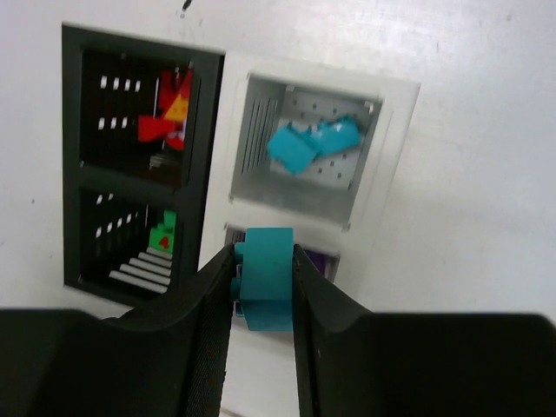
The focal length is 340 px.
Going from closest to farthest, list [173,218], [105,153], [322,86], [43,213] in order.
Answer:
[322,86] < [105,153] < [173,218] < [43,213]

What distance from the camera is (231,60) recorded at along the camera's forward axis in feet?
0.623

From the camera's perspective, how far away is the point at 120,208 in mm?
288

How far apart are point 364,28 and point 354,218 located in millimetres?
183

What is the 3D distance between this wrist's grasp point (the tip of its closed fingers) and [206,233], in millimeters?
84

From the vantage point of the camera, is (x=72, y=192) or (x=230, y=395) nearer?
(x=72, y=192)

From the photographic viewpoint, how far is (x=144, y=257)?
12.15 inches

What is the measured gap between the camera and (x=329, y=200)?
0.253m

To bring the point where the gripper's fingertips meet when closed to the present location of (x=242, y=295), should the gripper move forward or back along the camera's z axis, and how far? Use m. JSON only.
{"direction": "back", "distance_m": 0.025}

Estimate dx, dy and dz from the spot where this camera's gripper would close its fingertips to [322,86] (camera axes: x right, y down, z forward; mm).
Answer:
(30, -85, 33)

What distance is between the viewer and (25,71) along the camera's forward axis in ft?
1.211

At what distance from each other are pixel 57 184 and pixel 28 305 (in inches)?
7.72

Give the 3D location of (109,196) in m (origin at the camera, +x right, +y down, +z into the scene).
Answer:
(-0.135, -0.013, 0.270)

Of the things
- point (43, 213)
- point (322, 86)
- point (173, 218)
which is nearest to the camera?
point (322, 86)

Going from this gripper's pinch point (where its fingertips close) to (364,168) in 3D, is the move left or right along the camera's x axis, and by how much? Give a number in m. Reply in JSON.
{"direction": "right", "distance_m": 0.054}

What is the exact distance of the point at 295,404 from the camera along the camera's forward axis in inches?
16.16

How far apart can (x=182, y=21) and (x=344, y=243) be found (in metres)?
0.262

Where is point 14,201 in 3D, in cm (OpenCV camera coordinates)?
(-33.2, -1.5, 42.3)

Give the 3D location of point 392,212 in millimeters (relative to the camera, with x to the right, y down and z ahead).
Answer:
(108, -1, 322)

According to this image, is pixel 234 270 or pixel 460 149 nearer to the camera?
pixel 234 270

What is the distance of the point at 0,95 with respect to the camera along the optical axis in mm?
384

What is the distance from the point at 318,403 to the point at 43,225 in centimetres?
46.7

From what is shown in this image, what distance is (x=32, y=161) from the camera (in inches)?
15.74

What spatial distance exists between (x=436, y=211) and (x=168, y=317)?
29.5 cm

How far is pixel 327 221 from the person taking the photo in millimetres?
205

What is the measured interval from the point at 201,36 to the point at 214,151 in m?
0.172

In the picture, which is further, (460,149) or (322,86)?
(460,149)
